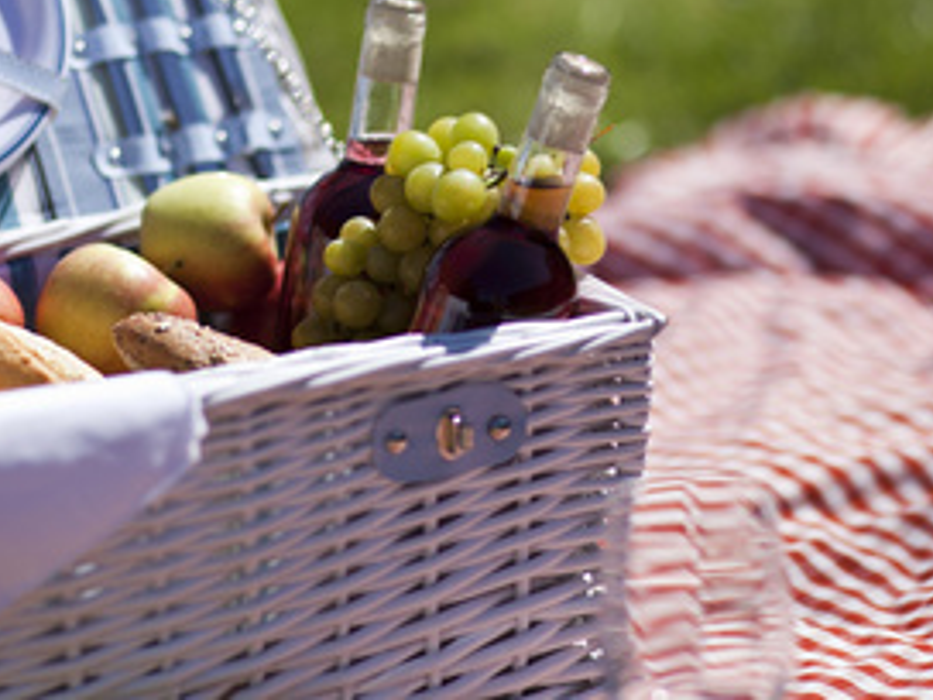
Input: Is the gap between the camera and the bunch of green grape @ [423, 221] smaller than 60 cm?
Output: No
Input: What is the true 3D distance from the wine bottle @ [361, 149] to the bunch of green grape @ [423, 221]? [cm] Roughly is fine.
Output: 7 cm
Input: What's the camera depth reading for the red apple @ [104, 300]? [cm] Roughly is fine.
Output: 125 cm
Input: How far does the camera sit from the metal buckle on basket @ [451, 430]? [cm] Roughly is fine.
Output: 112 cm
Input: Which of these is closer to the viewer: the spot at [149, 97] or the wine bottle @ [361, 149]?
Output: The wine bottle @ [361, 149]
